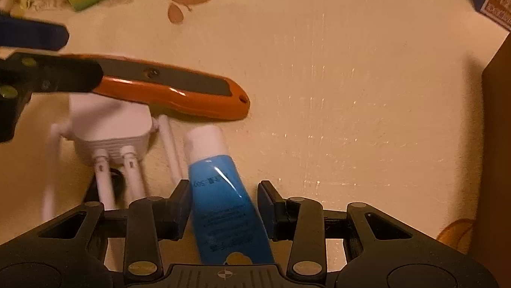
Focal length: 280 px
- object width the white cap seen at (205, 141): 26 mm
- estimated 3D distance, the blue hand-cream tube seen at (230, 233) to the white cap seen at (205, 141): 57 mm
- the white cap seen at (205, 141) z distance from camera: 173 mm
